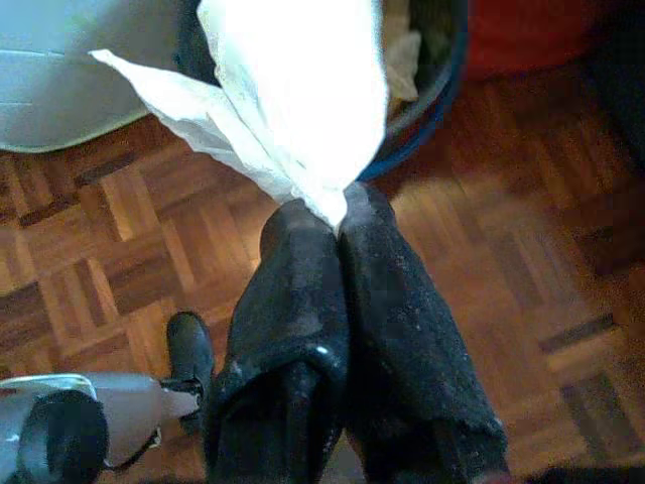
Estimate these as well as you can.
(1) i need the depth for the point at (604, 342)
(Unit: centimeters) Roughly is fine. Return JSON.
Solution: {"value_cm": 64}
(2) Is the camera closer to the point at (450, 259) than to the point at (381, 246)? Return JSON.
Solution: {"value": false}
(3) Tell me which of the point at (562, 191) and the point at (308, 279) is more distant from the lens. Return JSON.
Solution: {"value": "point at (562, 191)"}
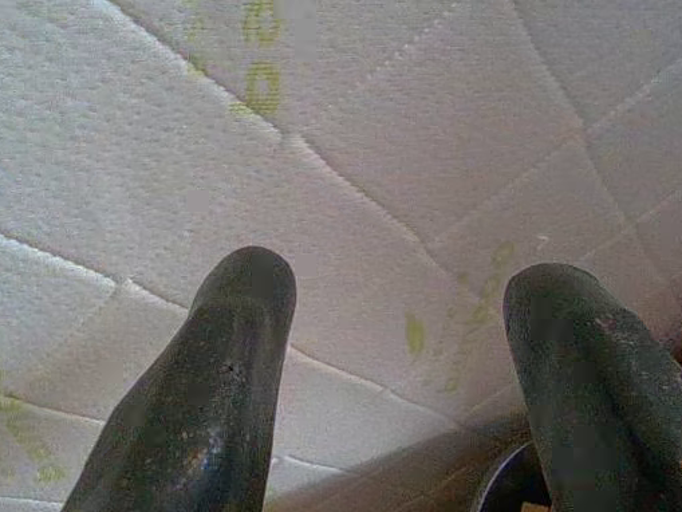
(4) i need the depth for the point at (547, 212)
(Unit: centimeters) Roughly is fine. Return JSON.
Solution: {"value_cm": 30}
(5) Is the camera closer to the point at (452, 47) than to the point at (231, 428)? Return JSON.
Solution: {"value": false}
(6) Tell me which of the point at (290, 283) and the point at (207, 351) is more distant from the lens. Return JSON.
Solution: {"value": "point at (290, 283)"}
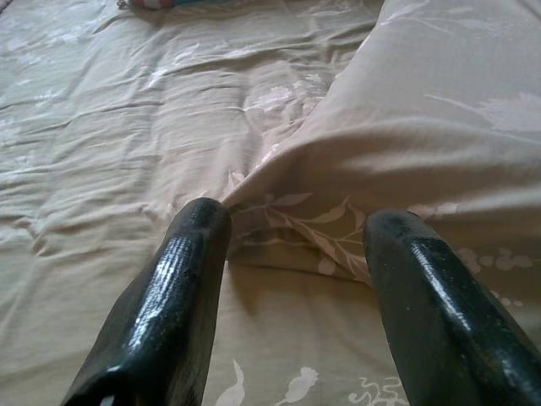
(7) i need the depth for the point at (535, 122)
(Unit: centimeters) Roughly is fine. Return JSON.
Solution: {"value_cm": 26}
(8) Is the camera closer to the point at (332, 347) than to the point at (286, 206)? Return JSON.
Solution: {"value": true}
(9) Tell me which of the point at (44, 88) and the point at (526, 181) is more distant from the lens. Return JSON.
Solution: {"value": "point at (44, 88)"}
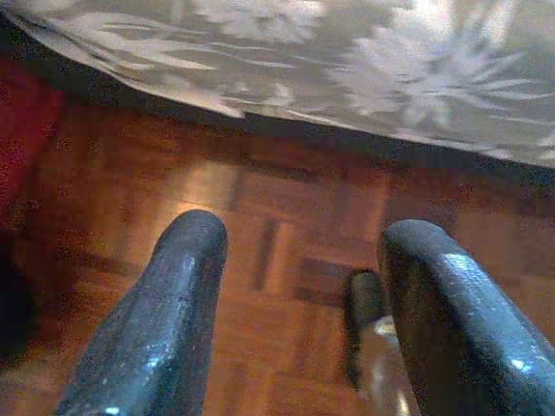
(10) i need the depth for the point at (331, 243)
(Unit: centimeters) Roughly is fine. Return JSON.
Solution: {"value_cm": 69}
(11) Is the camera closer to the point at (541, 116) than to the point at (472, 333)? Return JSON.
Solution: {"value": false}
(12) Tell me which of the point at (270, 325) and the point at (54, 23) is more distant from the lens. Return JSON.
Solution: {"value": "point at (270, 325)"}
